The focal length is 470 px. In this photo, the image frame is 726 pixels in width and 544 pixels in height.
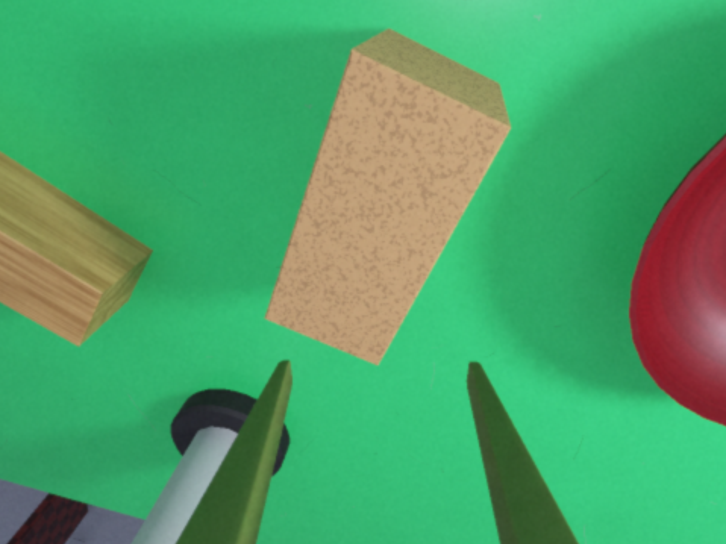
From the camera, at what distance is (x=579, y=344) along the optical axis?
275mm

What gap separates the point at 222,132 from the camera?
0.830 feet

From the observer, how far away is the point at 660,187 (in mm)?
223

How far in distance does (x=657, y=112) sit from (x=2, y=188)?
1.080ft

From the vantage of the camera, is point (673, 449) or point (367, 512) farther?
point (367, 512)

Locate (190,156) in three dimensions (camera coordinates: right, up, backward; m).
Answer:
(-0.092, 0.061, -0.263)

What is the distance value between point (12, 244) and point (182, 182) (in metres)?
0.088

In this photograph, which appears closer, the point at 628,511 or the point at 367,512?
the point at 628,511

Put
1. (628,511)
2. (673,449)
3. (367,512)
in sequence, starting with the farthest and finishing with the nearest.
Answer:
(367,512) > (628,511) > (673,449)

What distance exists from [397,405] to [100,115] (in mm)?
248

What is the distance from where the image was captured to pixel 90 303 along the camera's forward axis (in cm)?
26.3

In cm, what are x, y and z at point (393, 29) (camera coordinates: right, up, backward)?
(1.4, 10.5, -21.4)

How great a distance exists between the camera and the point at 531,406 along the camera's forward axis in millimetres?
307

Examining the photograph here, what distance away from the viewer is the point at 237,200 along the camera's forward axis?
0.890 ft

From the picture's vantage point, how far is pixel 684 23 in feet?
0.626

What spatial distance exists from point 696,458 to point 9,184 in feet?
1.494

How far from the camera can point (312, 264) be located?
18.7 centimetres
